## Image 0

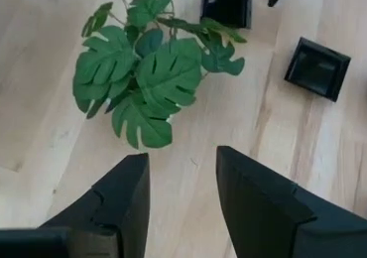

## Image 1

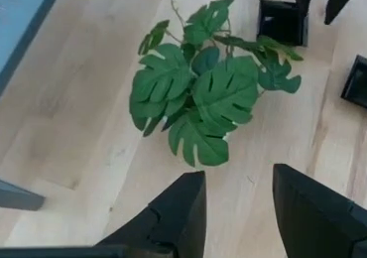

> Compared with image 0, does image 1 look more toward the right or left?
left
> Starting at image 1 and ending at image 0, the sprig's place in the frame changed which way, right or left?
left
